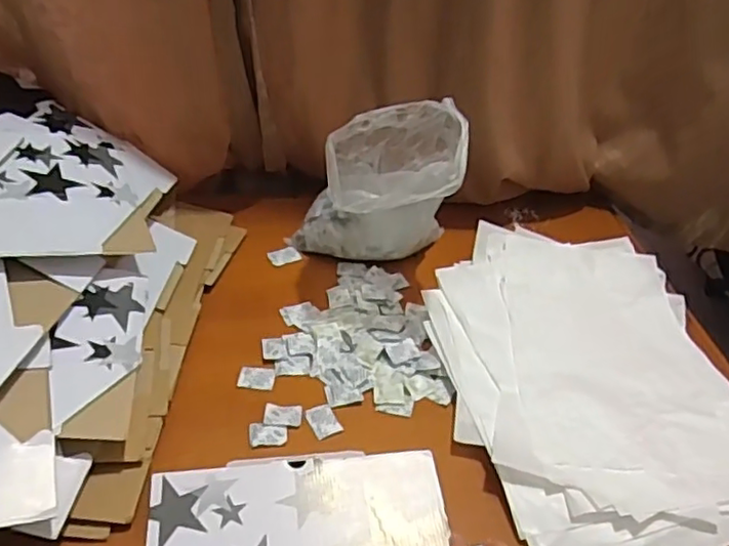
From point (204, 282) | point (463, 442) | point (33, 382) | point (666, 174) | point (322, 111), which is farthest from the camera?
point (666, 174)

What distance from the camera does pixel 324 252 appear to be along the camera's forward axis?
0.89 m

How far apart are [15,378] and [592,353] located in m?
0.63

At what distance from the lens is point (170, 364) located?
2.346ft

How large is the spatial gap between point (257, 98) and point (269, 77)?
4.0 cm

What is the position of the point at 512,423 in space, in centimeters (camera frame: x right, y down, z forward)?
(15.7, 16.0, 68.4)

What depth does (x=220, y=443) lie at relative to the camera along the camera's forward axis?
664 mm

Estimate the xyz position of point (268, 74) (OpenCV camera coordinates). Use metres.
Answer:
(-0.128, -0.265, 0.858)

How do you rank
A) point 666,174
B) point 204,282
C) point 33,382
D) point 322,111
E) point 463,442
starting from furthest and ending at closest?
point 666,174 → point 322,111 → point 204,282 → point 463,442 → point 33,382

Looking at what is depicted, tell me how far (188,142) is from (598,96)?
59.9 cm

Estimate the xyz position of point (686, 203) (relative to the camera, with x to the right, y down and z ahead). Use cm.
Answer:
(53.8, -11.6, 107.5)

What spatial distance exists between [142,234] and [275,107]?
286mm

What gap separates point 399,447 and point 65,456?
12.83 inches

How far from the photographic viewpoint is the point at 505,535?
24.24 inches

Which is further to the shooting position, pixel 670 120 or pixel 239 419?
pixel 670 120

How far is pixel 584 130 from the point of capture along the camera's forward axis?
969 millimetres

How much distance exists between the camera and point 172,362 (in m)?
0.72

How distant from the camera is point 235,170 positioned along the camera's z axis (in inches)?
40.82

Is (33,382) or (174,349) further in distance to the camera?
(174,349)

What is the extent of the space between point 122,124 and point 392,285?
425mm

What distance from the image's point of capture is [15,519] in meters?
0.53

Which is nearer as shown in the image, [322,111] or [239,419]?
[239,419]

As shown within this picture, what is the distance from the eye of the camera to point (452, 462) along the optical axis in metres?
0.67
